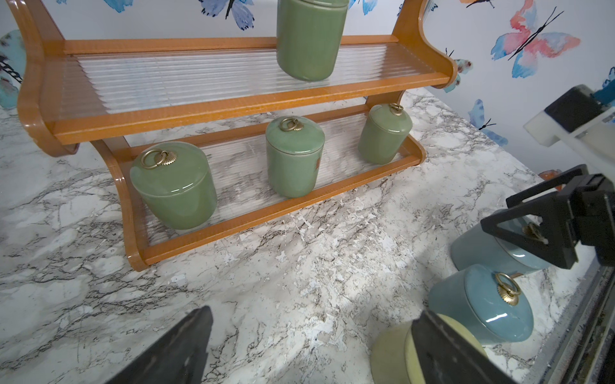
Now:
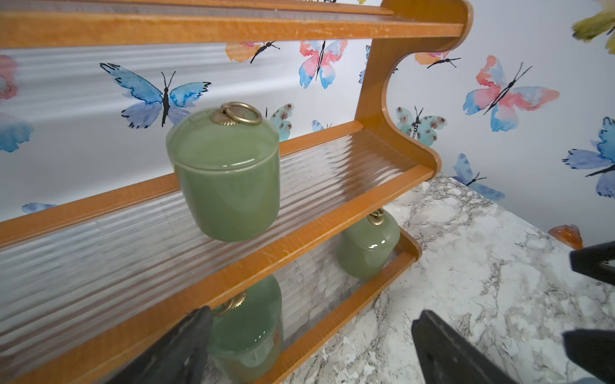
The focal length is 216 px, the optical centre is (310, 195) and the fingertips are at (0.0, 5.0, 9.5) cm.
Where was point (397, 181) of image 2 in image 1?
[419, 77]
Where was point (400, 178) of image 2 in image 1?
[422, 76]
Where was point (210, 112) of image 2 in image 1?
out of view
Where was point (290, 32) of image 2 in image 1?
out of view
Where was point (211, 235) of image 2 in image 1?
[283, 66]
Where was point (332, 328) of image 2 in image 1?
[350, 184]
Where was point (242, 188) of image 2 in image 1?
[317, 26]
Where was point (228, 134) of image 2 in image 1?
out of view
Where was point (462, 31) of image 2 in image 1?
out of view
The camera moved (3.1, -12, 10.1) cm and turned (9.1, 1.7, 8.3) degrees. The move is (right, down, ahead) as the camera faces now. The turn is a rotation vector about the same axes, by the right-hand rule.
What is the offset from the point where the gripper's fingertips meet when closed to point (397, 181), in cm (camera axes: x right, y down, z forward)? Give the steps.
Same point in image 1: (419, 77)
Lens distortion: small, but non-square pixels can throw off triangulation
Estimated depth ≈ 25.4 cm
Right of the camera ≈ 10.3 cm
Down from the camera ≈ -1.5 cm
From the fingertips = (right, down, depth) − fingertips = (10.3, -1.5, 25.4) − (0.0, 5.0, 9.5) = (10.3, -6.5, 15.9) cm
If I closed now, would that point be between the fingertips? no
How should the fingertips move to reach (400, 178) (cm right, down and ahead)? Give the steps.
Same point in image 1: (422, 76)
Lens distortion: small, but non-square pixels can throw off triangulation
Estimated depth ≈ 25.9 cm
Right of the camera = (x − centre x) × depth ÷ focal length = (400 − 310) × 25.9 ÷ 216 = 10.8 cm
Down from the camera = (y − centre y) × depth ÷ focal length = (178 − 195) × 25.9 ÷ 216 = -2.0 cm
From the fingertips = (right, down, depth) − fingertips = (10.8, -2.0, 25.9) − (0.0, 5.0, 9.5) = (10.8, -7.0, 16.4) cm
If I closed now, would that point be between the fingertips? no
